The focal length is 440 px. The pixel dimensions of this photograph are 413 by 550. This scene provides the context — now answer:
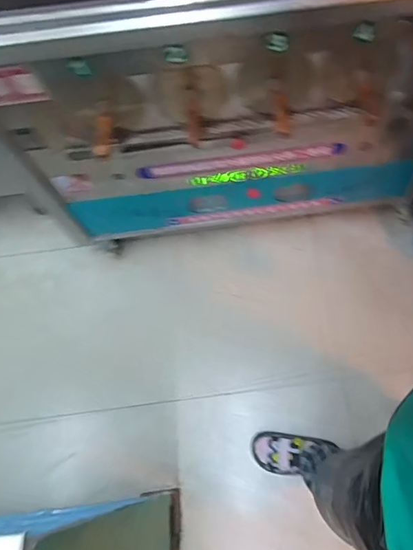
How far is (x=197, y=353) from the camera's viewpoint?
1479 millimetres

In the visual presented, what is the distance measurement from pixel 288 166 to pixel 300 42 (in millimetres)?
410

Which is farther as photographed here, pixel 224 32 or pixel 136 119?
pixel 136 119

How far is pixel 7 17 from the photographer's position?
0.839 meters

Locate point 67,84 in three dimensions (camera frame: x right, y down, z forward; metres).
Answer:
(-0.282, -0.402, 0.941)

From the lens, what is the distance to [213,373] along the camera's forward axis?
144.9 cm

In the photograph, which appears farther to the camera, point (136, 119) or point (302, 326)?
point (302, 326)

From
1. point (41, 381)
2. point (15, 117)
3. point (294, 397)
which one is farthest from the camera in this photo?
point (41, 381)

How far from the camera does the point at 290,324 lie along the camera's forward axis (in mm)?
1421

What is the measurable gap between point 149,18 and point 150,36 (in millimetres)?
38

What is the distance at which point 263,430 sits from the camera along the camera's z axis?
134.6 centimetres

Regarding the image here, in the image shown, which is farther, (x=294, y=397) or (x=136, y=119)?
(x=294, y=397)

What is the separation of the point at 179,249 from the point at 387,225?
0.757 meters

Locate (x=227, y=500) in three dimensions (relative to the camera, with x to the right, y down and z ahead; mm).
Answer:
(72, 651, 1307)

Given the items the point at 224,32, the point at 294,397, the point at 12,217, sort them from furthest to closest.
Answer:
the point at 12,217 → the point at 294,397 → the point at 224,32

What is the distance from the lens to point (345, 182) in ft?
4.218

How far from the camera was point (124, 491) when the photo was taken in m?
1.369

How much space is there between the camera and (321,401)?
1.352 m

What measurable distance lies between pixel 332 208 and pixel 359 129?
0.401 meters

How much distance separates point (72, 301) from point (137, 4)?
1046mm

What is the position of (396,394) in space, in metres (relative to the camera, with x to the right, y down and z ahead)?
(0.589, 0.362, 1.295)

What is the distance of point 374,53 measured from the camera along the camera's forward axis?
87.6 cm

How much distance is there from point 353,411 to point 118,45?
1165 millimetres
